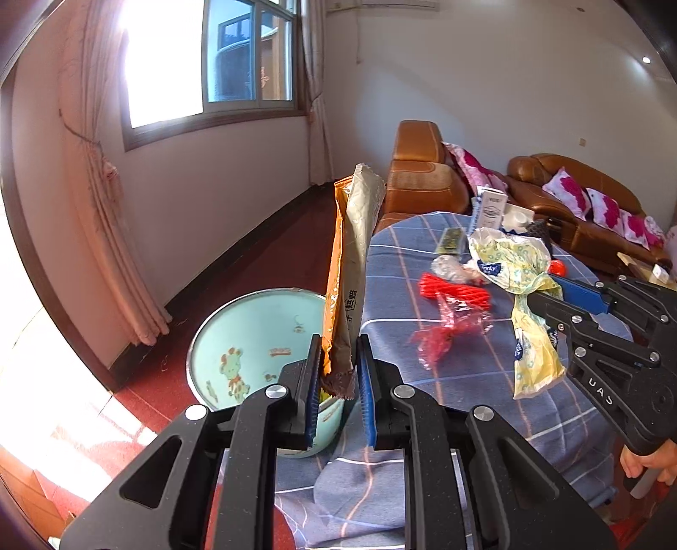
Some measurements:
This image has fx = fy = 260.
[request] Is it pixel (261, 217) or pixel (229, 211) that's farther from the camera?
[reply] pixel (261, 217)
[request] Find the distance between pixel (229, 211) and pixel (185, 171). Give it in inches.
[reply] 17.3
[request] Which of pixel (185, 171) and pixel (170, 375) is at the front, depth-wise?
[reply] pixel (170, 375)
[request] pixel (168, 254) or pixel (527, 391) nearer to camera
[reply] pixel (527, 391)
